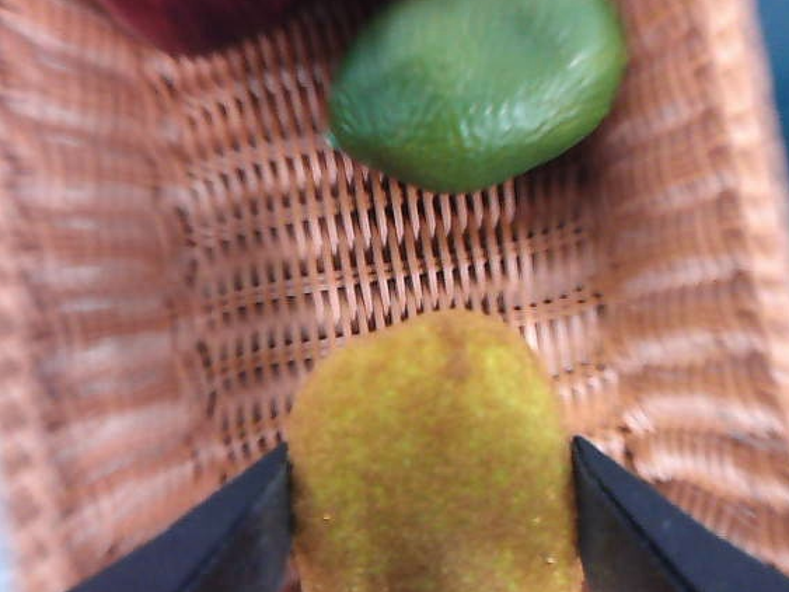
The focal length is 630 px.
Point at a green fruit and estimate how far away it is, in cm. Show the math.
Position in the image: (472, 73)
Edges: (332, 80), (620, 80)
Apparent span = 620 − 332 = 288 px
Actual span ≈ 7.8 cm
Depth = focal length × actual span / apparent span = 630 × 7.8 / 288 = 17.1 cm
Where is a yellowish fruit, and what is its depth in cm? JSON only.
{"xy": [430, 481], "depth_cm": 10.4}
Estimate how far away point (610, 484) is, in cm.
10.1
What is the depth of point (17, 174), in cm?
15.7
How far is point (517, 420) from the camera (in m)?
0.108
